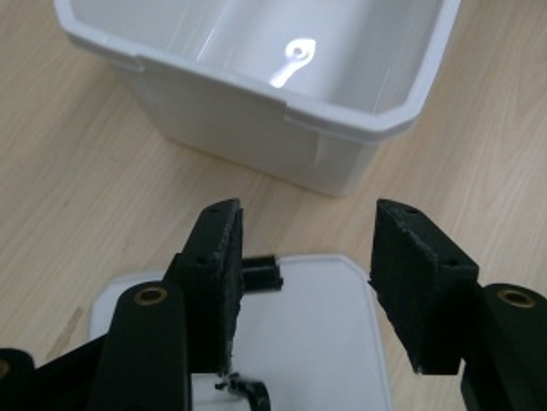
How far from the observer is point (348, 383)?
22.4 cm

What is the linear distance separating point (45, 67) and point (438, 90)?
0.326 metres

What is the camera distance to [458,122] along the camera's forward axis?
296mm

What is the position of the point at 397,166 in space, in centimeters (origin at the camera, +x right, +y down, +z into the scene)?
(9.2, -2.9, 28.8)

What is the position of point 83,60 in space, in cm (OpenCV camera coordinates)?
(-16.2, -12.4, 32.7)

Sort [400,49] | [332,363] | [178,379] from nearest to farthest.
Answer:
[178,379] → [332,363] → [400,49]

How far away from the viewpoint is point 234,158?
0.279 metres

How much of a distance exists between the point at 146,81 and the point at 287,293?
5.72 inches

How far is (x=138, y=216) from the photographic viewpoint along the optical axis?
0.284 m

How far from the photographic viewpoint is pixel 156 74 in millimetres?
192

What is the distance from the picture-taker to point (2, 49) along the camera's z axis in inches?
13.18

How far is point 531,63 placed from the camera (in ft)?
1.013

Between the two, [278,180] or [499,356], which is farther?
[278,180]

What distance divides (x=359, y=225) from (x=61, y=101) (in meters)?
0.258

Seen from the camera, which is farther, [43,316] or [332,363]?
[43,316]

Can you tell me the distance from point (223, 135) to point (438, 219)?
0.161 meters

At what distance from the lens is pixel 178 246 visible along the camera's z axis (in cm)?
27.5

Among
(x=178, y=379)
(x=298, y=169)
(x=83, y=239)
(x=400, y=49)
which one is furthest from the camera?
(x=400, y=49)

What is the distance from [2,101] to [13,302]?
168mm

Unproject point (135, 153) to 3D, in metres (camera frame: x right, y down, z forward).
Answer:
(-0.107, -0.040, 0.299)

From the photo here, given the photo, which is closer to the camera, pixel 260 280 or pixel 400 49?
pixel 260 280

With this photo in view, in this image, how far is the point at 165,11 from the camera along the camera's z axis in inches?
10.92

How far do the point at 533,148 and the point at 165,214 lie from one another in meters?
0.277
